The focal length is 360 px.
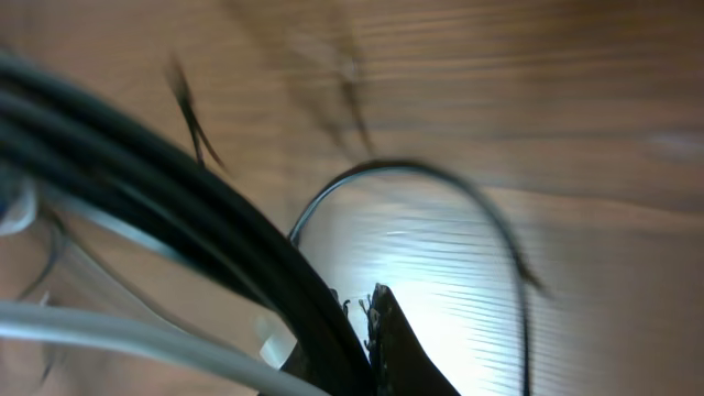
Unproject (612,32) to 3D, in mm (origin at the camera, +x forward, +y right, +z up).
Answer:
(161, 120, 75)

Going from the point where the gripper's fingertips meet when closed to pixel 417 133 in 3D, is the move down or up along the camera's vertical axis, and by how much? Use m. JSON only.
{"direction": "up", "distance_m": 0.071}

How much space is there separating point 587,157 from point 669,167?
0.106 feet

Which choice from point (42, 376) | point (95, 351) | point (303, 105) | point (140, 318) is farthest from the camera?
point (42, 376)

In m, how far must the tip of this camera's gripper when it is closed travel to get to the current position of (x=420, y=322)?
0.152

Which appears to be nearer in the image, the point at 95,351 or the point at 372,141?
the point at 372,141

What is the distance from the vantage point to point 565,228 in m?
0.185

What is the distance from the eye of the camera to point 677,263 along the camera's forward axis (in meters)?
0.169

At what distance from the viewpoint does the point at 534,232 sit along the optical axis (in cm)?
19.2

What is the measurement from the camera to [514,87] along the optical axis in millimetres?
181

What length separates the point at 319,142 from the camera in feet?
0.765

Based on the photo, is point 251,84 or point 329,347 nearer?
point 329,347

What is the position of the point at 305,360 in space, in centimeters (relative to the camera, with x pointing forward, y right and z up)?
(6.0, -0.7, -2.8)

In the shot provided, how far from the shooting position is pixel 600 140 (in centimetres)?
17.1

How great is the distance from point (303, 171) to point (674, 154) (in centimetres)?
19.7

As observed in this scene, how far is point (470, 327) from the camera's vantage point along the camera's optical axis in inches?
8.61

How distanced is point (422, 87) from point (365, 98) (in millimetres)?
35

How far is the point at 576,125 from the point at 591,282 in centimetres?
8.2

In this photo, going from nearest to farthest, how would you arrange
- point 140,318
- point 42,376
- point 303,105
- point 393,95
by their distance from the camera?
point 393,95
point 303,105
point 140,318
point 42,376

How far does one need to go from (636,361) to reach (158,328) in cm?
38.0

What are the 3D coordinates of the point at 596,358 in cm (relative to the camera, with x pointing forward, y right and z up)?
(19.3, 13.5, -8.8)

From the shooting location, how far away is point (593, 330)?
0.190 meters

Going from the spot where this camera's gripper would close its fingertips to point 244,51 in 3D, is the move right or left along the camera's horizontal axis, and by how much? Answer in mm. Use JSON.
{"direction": "left", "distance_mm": 70}

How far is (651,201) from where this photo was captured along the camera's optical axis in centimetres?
16.8

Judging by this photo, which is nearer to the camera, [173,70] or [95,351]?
[173,70]

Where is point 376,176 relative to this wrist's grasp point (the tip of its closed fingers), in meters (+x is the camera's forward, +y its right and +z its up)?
(0.127, 0.018, 0.047)

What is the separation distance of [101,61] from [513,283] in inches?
14.19
